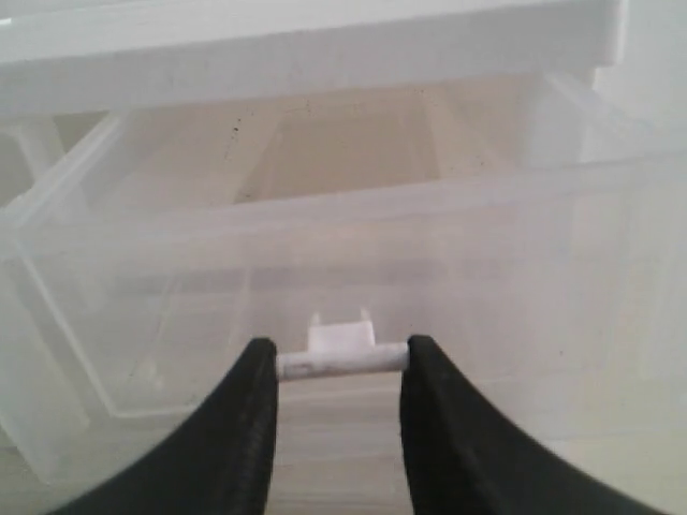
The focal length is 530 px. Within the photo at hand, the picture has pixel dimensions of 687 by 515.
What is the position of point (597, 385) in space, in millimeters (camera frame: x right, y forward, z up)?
(158, 330, -92)

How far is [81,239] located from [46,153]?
44 mm

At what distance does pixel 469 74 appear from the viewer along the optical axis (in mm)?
146

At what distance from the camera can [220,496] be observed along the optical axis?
6.3cm

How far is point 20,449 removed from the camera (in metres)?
0.256

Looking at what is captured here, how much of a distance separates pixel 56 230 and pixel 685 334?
380mm

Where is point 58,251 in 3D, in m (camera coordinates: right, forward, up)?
(-0.108, 0.204, -0.006)

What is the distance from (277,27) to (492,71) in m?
0.060

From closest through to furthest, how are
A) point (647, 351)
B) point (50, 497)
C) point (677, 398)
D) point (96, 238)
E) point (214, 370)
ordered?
point (96, 238) → point (214, 370) → point (50, 497) → point (677, 398) → point (647, 351)

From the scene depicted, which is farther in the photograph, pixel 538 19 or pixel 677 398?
pixel 677 398

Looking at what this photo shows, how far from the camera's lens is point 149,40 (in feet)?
0.512

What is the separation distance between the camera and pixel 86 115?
0.170 m

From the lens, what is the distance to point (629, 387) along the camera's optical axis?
1.066ft

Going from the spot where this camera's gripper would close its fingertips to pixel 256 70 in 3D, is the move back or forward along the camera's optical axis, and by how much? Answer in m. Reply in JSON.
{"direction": "forward", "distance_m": 0.030}

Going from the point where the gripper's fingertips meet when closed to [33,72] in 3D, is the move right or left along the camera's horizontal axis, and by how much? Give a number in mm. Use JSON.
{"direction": "left", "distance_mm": 90}

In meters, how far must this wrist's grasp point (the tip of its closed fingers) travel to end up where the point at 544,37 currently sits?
0.101

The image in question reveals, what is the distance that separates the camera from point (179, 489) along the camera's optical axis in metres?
0.064

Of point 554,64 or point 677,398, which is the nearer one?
point 554,64

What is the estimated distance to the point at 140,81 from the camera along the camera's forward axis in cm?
15.5

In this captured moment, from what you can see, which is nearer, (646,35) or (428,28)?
(428,28)

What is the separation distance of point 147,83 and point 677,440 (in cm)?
31.4

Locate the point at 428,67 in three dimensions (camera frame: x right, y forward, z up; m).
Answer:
(0.024, 0.145, 0.046)

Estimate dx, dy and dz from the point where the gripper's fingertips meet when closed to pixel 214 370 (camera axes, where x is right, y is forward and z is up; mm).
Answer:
(-59, 129, -31)

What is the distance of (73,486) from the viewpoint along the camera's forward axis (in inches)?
10.85

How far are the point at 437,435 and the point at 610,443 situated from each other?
0.849ft

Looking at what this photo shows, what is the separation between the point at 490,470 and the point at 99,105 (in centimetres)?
14.6

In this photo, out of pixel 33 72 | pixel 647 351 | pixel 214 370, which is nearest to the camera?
pixel 33 72
